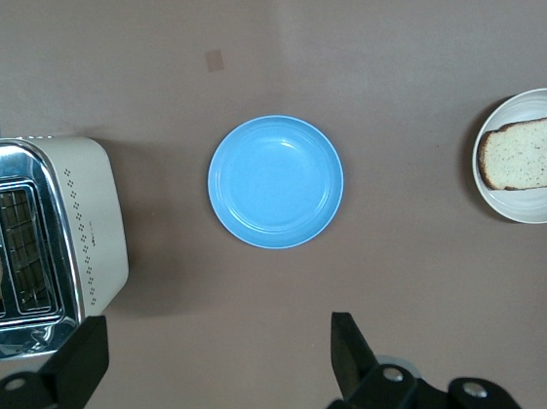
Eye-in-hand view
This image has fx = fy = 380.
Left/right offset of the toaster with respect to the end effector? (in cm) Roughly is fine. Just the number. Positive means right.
-21
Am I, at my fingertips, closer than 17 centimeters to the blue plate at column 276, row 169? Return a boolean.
False
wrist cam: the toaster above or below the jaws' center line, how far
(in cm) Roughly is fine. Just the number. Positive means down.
-3
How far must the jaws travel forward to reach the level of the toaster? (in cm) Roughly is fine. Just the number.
24
